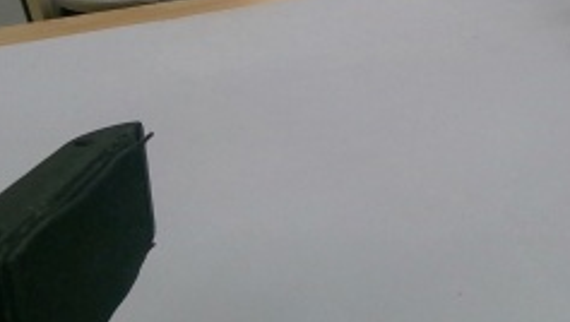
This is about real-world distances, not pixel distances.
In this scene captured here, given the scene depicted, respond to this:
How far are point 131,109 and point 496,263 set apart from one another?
21.5cm

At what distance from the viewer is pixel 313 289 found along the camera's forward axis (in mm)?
203

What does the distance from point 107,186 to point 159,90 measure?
25.8 cm

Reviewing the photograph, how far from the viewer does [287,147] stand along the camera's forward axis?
274mm

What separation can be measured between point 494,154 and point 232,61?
0.185m

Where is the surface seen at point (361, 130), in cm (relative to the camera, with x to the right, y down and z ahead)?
(4.3, -1.7, 28.4)

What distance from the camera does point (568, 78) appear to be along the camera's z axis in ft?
1.050

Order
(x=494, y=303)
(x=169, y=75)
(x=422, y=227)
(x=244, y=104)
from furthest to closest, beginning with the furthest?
(x=169, y=75) → (x=244, y=104) → (x=422, y=227) → (x=494, y=303)

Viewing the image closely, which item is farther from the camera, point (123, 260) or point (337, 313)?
point (337, 313)

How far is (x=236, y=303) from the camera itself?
0.658 feet

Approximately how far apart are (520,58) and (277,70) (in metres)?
0.168

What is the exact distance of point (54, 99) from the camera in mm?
324

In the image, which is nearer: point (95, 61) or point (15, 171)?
point (15, 171)

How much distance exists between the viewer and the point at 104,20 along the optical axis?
1.540 feet

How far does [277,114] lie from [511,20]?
0.225 m

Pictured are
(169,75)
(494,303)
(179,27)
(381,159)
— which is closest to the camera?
(494,303)

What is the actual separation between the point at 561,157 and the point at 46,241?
0.255 meters

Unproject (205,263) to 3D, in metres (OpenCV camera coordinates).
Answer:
(-0.031, 0.040, 0.217)

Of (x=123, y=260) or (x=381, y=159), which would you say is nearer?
(x=123, y=260)

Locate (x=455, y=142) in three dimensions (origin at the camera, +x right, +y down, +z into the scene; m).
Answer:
(0.091, -0.010, 0.270)

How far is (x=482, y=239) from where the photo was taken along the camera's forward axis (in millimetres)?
216

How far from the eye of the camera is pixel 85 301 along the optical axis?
76 mm

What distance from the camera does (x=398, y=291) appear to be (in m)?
0.199
